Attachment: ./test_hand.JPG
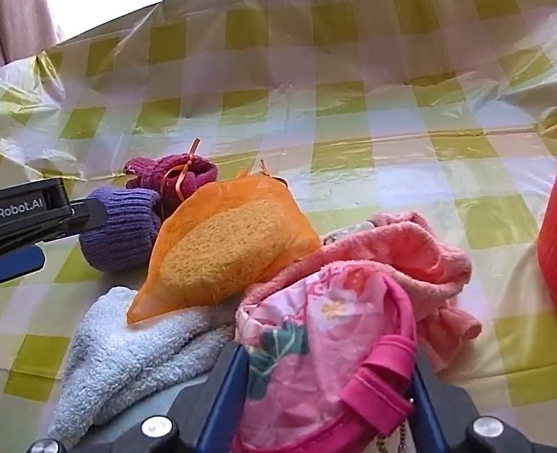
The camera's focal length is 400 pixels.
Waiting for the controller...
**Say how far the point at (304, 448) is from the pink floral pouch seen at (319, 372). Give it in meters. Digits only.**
0.021

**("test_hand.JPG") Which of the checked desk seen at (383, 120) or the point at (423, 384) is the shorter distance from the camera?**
point at (423, 384)

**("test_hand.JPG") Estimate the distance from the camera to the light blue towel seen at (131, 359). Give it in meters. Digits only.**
0.158

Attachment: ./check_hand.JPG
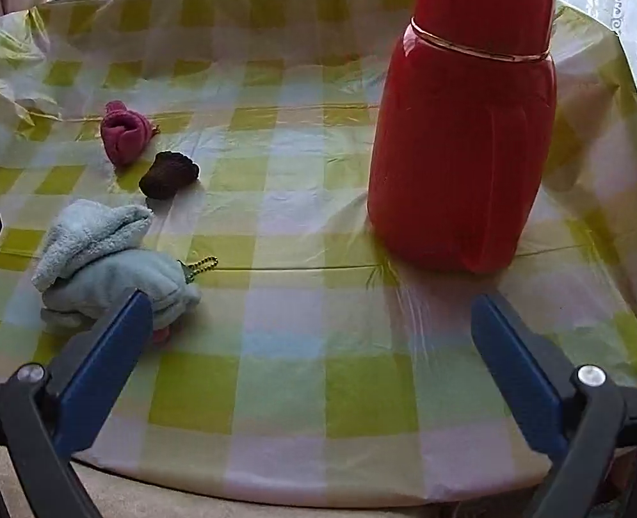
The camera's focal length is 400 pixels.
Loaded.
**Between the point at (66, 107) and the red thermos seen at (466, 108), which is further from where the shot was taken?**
point at (66, 107)

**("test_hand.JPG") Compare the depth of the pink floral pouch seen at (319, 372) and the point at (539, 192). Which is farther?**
point at (539, 192)

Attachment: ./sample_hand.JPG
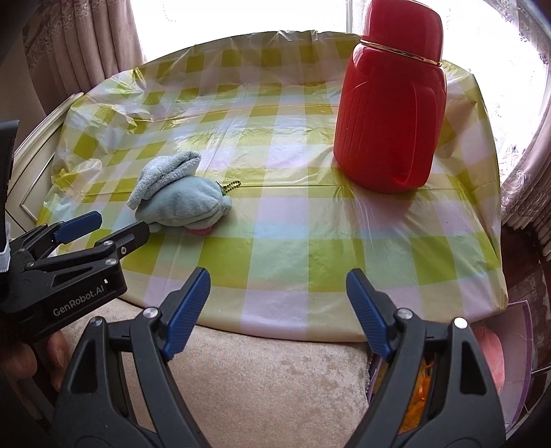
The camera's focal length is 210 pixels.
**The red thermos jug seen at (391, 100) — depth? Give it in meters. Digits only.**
0.157

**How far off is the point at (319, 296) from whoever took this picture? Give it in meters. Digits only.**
0.177

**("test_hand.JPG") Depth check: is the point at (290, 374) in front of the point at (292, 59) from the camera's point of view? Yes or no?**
yes

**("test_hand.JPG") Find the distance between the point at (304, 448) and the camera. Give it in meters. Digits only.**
0.091

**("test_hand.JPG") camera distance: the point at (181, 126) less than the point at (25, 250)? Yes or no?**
no

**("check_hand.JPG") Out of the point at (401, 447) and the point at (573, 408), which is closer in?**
point at (573, 408)

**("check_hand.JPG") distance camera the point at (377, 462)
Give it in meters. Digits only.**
0.211

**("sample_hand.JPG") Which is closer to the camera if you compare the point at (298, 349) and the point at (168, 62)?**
point at (298, 349)

